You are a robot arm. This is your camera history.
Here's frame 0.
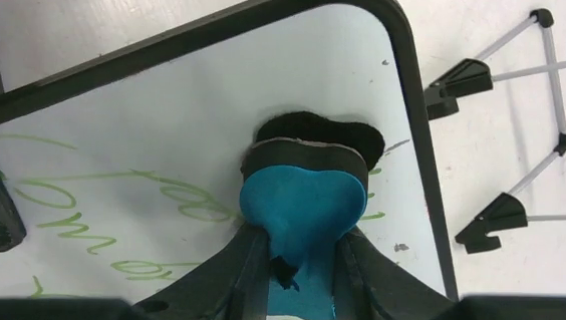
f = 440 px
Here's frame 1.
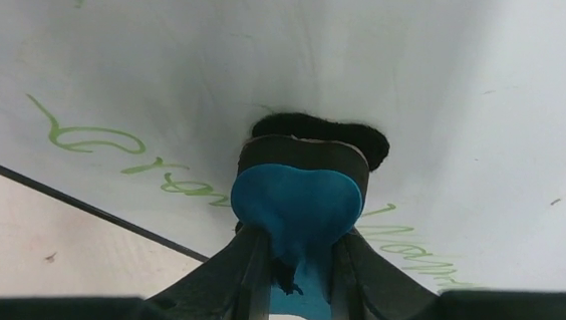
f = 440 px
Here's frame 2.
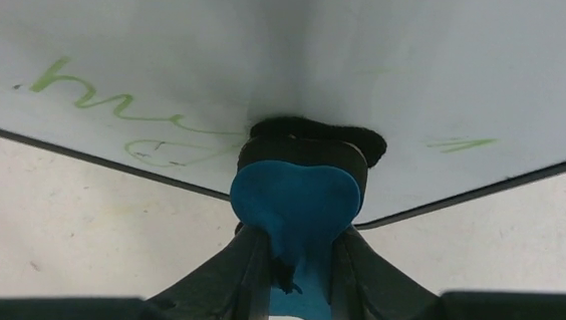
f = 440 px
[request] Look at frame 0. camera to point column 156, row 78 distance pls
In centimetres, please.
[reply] Approx. 11.3 cm
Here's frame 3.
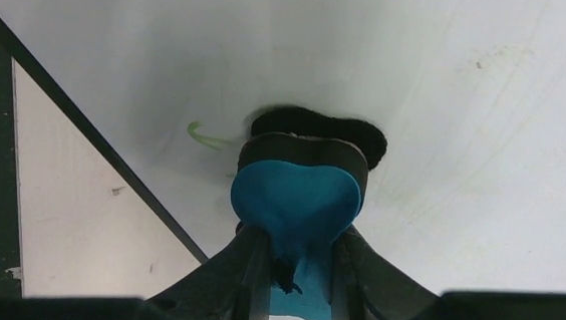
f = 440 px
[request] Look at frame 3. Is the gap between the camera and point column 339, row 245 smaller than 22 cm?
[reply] Yes
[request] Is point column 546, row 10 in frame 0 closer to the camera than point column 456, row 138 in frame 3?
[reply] No
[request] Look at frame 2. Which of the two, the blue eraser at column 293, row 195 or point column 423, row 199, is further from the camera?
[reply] Point column 423, row 199
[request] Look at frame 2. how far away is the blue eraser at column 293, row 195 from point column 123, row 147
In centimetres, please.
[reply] Approx. 7.2 cm
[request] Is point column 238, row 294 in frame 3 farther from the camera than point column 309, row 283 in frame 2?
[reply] No
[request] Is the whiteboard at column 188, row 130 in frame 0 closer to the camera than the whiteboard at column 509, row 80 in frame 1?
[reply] No
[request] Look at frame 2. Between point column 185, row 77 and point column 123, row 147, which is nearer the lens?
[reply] Point column 185, row 77
